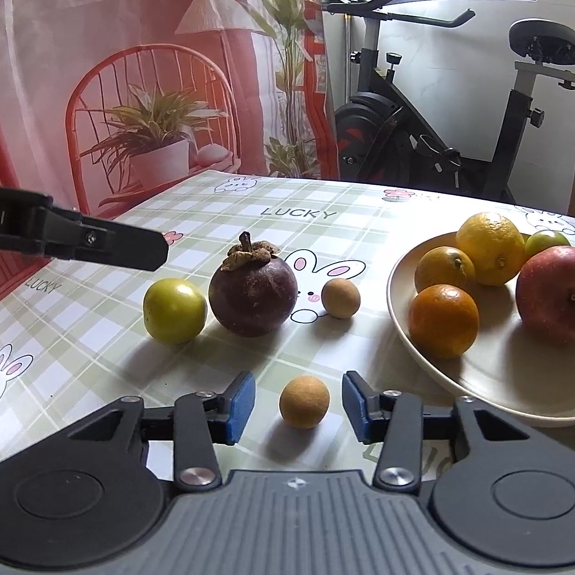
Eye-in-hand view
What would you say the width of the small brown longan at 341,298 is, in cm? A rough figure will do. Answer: 3
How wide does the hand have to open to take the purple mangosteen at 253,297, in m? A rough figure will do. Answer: 0.05
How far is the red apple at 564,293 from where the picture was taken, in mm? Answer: 150
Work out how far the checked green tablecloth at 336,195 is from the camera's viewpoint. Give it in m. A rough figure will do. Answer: 0.43
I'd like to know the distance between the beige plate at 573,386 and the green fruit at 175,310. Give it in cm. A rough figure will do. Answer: 26
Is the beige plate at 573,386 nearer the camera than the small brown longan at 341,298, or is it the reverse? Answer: beige plate
